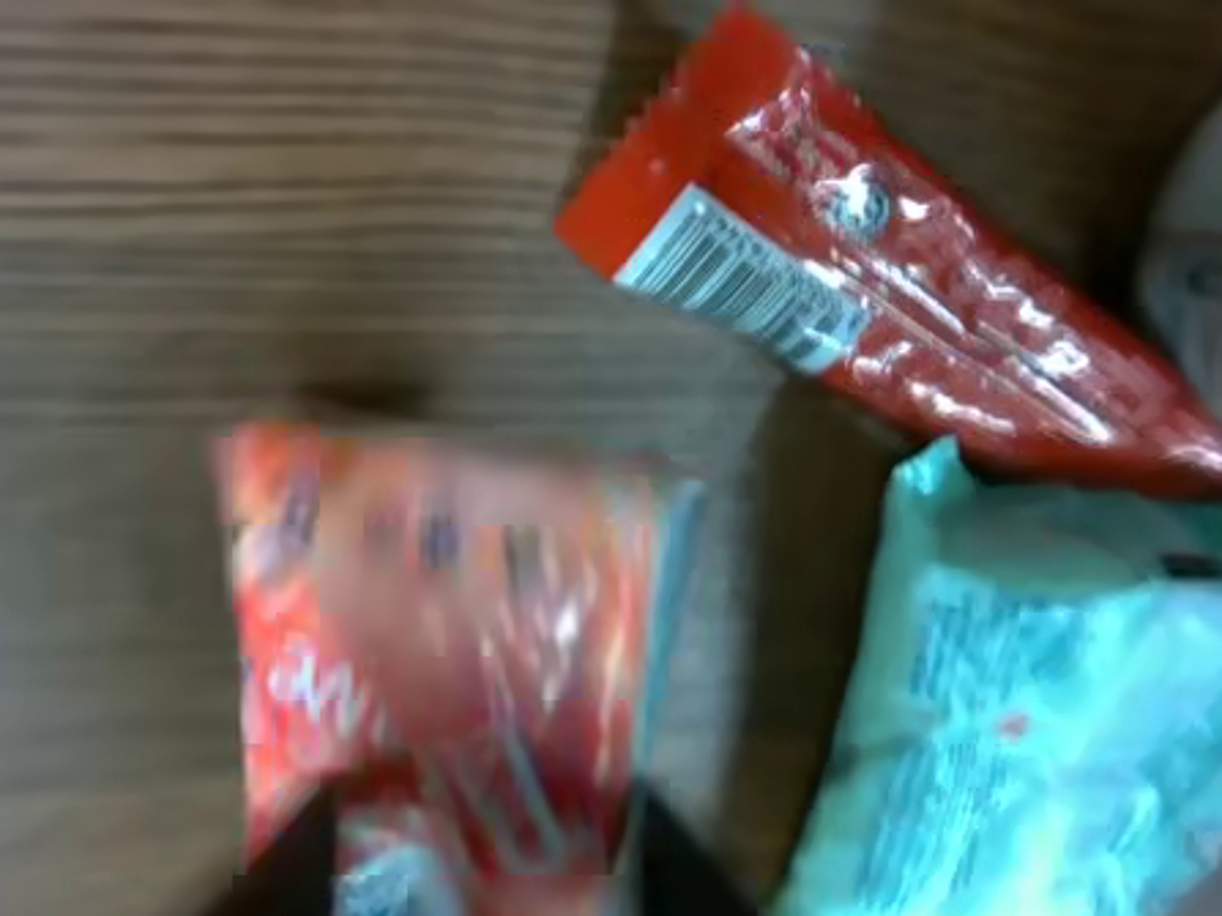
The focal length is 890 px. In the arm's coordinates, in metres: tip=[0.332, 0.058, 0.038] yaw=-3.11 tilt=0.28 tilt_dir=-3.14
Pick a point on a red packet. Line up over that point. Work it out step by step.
Red packet: at (438, 657)
Spot straight below the gripper: (484, 815)
Offset right in the image ≈ -0.004 m
Offset up in the image ≈ 0.020 m
Image right, in the arm's axes = (cos(yaw), sin(yaw)) = (cos(-3.11), sin(-3.11)) = (-1.000, -0.032)
Image up, in the arm's axes = (-sin(yaw), cos(yaw)) = (0.032, -1.000)
Move = offset right * image right + offset up * image up = -0.004 * (-1.000, -0.032) + 0.020 * (0.032, -1.000) = (0.005, -0.020) m
Target = tip + move = (0.332, 0.058) + (0.005, -0.020) = (0.337, 0.038) m
Length of the move = sqrt(0.005^2 + (-0.020)^2) = 0.021 m
Lined up already (within 0.02 m)? 0.021 >= 0.02, so no
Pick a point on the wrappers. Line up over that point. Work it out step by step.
Wrappers: at (906, 274)
Spot straight below the gripper: (484, 815)
Offset right in the image ≈ 0.067 m
Offset up in the image ≈ 0.048 m
Image right, in the arm's axes = (cos(yaw), sin(yaw)) = (cos(-3.11), sin(-3.11)) = (-1.000, -0.032)
Image up, in the arm's axes = (-sin(yaw), cos(yaw)) = (0.032, -1.000)
Move = offset right * image right + offset up * image up = 0.067 * (-1.000, -0.032) + 0.048 * (0.032, -1.000) = (-0.065, -0.050) m
Target = tip + move = (0.332, 0.058) + (-0.065, -0.050) = (0.267, 0.008) m
Length of the move = sqrt((-0.065)^2 + (-0.050)^2) = 0.082 m
Lined up already (within 0.02 m)? 0.082 >= 0.02, so no
